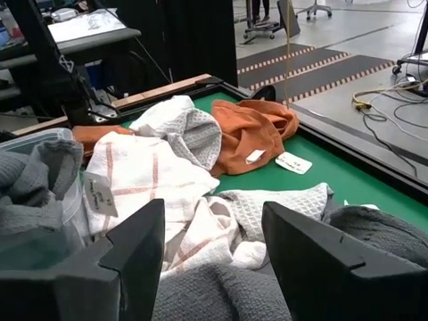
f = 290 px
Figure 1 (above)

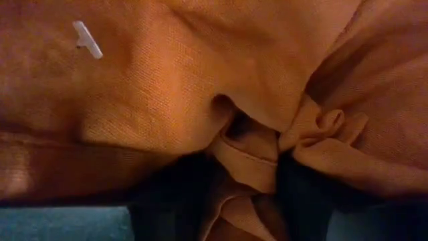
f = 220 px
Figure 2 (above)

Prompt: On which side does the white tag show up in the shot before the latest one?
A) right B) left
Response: A

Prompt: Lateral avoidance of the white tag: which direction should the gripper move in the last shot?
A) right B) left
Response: A

